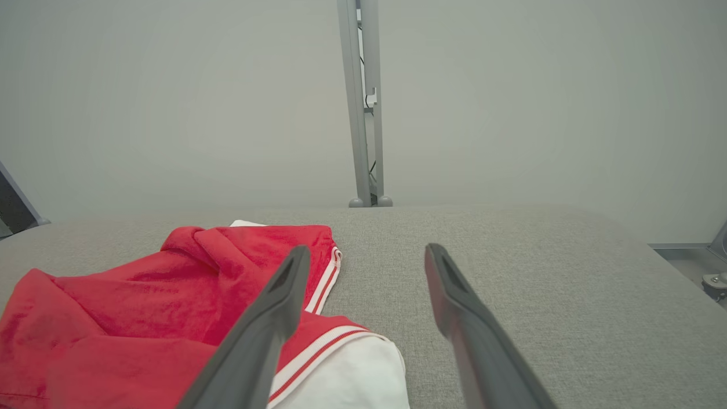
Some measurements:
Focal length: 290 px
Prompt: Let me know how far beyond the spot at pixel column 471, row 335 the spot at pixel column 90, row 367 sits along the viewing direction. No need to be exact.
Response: approximately 11 centimeters

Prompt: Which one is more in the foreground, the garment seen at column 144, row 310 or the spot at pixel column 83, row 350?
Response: the spot at pixel column 83, row 350

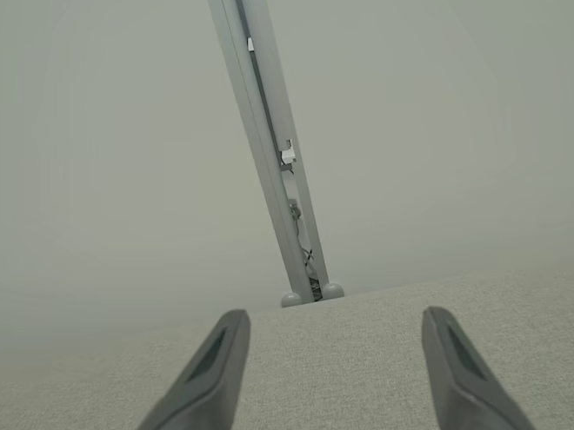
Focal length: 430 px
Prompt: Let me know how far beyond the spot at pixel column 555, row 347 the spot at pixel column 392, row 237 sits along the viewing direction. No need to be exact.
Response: approximately 43 centimeters

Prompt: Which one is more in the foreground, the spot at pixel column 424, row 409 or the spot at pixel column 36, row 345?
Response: the spot at pixel column 424, row 409

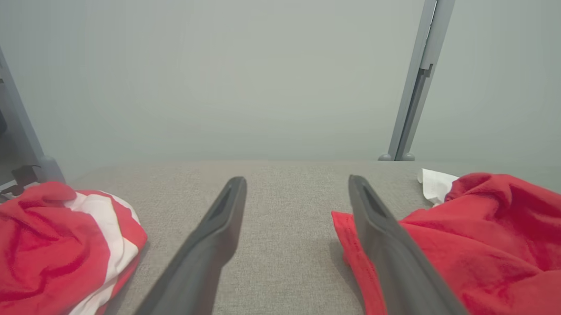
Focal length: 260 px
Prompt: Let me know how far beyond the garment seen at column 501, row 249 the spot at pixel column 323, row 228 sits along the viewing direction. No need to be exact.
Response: approximately 9 centimeters

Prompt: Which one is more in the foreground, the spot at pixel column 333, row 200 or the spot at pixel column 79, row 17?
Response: the spot at pixel column 333, row 200

